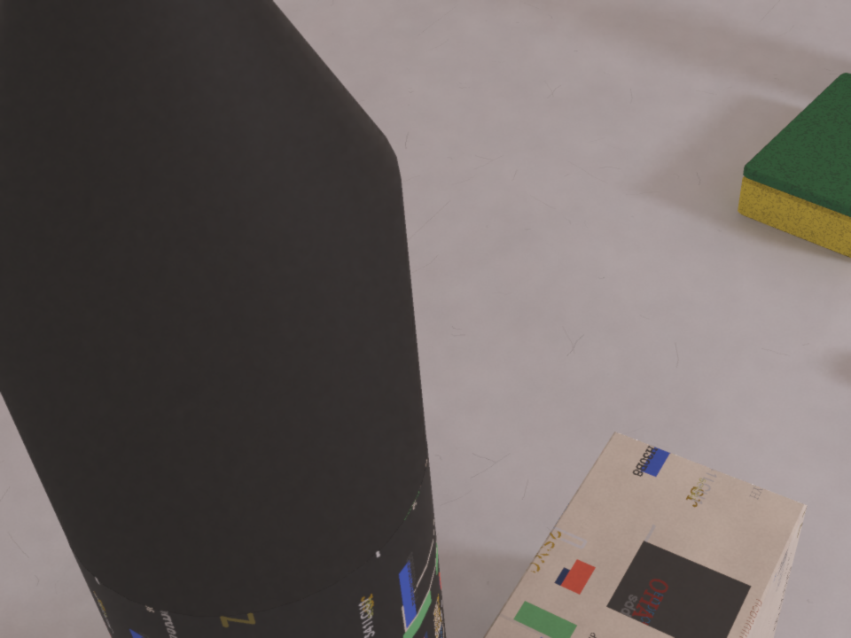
distance from camera to the spot at pixel (x=75, y=381)? [centimeters] Answer in a sentence.
Answer:
Along the camera's viewing axis, the spot at pixel (x=75, y=381) is 19.8 cm out.
Find the distance between the spot at pixel (x=614, y=434) and the camera. [centimeters] Answer in a sentence.
Answer:
The camera depth at the spot at pixel (x=614, y=434) is 37.7 cm.
Estimate how far from the lens the spot at pixel (x=272, y=440) is. [centimeters] Answer in a sentence.
Answer:
The camera is separated from the spot at pixel (x=272, y=440) by 21.2 cm.
Of the spot at pixel (x=698, y=23) and the spot at pixel (x=77, y=510), which has the smaller depth? Answer in a sentence.
Answer:
Of the spot at pixel (x=77, y=510) and the spot at pixel (x=698, y=23), the one nearer the lens is the spot at pixel (x=77, y=510).
Give me the depth of the spot at pixel (x=245, y=487). [centimeters] Answer in a sentence.
Answer:
Seen from the camera, the spot at pixel (x=245, y=487) lies at a depth of 21.8 cm.
Check: the spot at pixel (x=277, y=238) nearer than 27 cm to camera? Write 1 for yes and 0 for no.
Answer:
1
